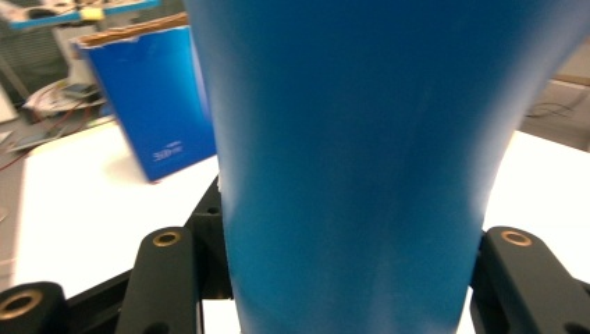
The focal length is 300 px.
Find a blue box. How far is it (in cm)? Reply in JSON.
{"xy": [144, 64], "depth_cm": 31.9}
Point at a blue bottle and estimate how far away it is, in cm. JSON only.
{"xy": [372, 93], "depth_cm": 3.9}
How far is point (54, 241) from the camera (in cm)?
31.3
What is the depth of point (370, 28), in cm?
3.5
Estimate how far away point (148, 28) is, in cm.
35.2
